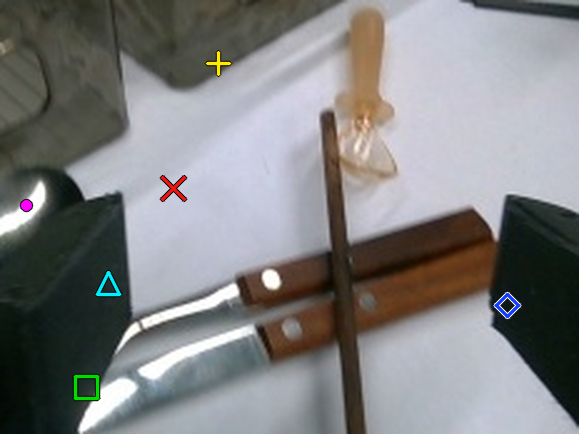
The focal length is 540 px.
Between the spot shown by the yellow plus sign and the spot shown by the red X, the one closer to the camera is the spot shown by the red X.
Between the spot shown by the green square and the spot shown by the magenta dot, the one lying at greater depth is the spot shown by the magenta dot.
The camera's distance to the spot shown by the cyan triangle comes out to 90 millimeters.
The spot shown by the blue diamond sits 96 millimeters from the camera.
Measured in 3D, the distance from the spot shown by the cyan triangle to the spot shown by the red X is 130 millimeters.
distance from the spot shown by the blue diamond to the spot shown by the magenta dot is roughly 156 millimeters
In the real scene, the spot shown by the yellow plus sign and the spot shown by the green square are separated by 203 millimeters, point to point.
